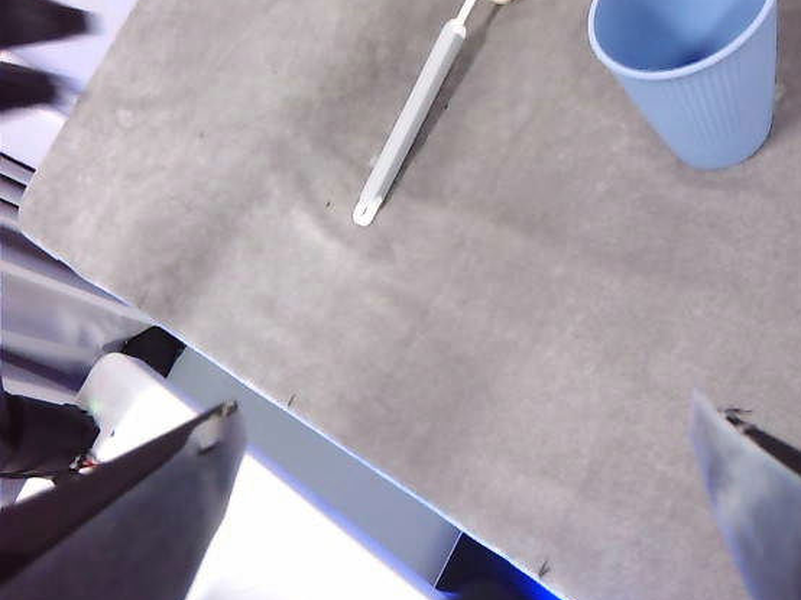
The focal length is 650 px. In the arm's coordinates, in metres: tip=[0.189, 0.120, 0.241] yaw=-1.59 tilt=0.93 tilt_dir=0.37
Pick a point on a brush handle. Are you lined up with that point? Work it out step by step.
Brush handle: at (444, 49)
Where the gripper would land if lowered vertically: (689, 555)
Gap right in the picture ≈ -0.125 m
Gap up in the picture ≈ 0.349 m
Picture right, in the arm's axes = (cos(yaw), sin(yaw)) = (cos(-1.59), sin(-1.59)) = (-0.019, -1.000)
Picture up, in the arm's axes = (-sin(yaw), cos(yaw)) = (1.000, -0.019)
Move = gap right · picture right + gap up · picture up = -0.125 · (-0.019, -1.000) + 0.349 · (1.000, -0.019) = (0.351, 0.118) m
Target = tip + move = (0.189, 0.120) + (0.351, 0.118) = (0.540, 0.238) m
Distance to move = √(0.351² + 0.118²) = 0.370 m
Lined up (within 0.02 m)? 0.370 ≥ 0.02, so no
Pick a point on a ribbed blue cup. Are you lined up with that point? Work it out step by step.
Ribbed blue cup: at (683, 19)
Where the gripper would land if lowered vertically: (689, 555)
Gap right in the picture ≈ 0.043 m
Gap up in the picture ≈ 0.258 m
Picture right, in the arm's axes = (cos(yaw), sin(yaw)) = (cos(-1.59), sin(-1.59)) = (-0.019, -1.000)
Picture up, in the arm's axes = (-sin(yaw), cos(yaw)) = (1.000, -0.019)
Move = gap right · picture right + gap up · picture up = 0.043 · (-0.019, -1.000) + 0.258 · (1.000, -0.019) = (0.257, -0.048) m
Target = tip + move = (0.189, 0.120) + (0.257, -0.048) = (0.446, 0.072) m
Distance to move = √(0.257² + (-0.048)²) = 0.261 m
Lined up (within 0.02 m)? 0.261 ≥ 0.02, so no
